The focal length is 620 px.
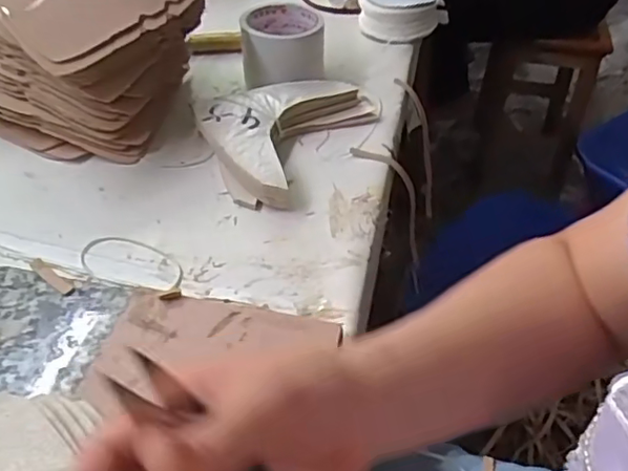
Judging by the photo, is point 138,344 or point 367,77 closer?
point 138,344

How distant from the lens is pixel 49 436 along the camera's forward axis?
323 mm

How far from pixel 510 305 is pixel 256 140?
0.324 m

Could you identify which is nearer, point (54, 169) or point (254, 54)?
point (54, 169)

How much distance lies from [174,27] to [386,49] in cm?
27.9

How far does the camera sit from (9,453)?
1.037 feet

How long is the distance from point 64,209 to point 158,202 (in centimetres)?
7.8

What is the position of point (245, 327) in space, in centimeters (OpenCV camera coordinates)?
(-4.6, 6.3, 41.1)

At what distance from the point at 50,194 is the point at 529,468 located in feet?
1.556

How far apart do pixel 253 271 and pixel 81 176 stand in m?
0.204

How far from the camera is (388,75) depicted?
2.458 ft

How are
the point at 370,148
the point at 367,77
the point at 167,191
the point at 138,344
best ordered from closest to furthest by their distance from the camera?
the point at 138,344 → the point at 167,191 → the point at 370,148 → the point at 367,77

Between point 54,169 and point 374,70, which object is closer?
point 54,169

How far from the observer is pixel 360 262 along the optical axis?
497mm

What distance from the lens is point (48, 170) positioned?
23.04 inches

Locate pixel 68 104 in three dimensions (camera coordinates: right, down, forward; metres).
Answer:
(-0.226, -0.119, 0.585)

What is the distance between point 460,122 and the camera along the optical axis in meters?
2.017

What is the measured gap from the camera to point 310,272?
0.490 meters

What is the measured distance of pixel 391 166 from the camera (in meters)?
0.611

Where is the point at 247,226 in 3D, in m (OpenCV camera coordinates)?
(-0.057, -0.007, 0.534)

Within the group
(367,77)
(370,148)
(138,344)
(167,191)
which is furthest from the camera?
(367,77)

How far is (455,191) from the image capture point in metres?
1.709

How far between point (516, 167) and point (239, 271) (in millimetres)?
1443
